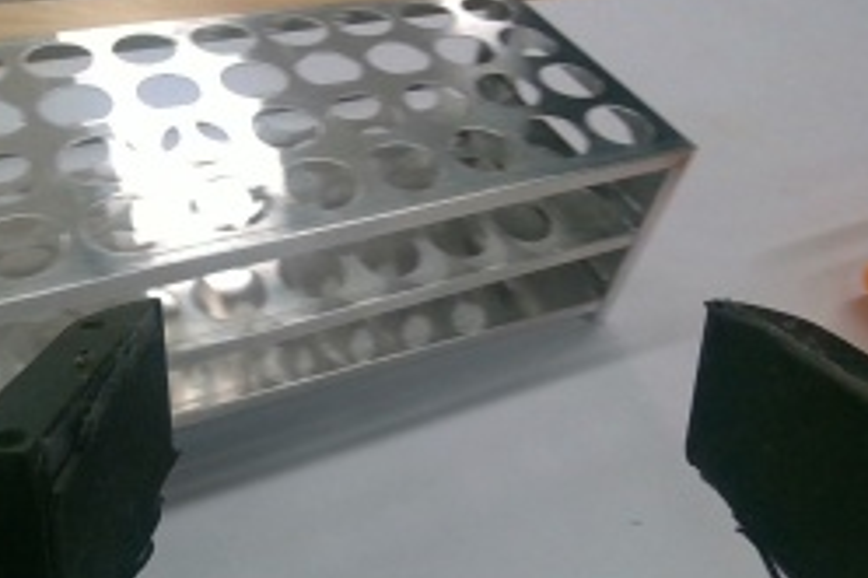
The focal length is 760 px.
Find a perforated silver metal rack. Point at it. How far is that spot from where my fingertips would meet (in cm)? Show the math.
Where the fingertips would meet: at (420, 349), depth ≈ 11.2 cm
Perforated silver metal rack: at (372, 176), depth ≈ 18.9 cm
Forward = object depth - fingertip depth = 18.9 - 11.2 = 7.7 cm
Right of the fingertips ≈ -0.5 cm
Down from the fingertips ≈ -4.1 cm
Total distance = sqrt(forward^2 + right^2 + down^2) = sqrt(7.7^2 + (-0.5)^2 + (-4.1)^2) = 8.7 cm
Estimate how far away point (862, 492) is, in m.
0.073
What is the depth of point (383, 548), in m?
0.203
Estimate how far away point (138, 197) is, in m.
0.174
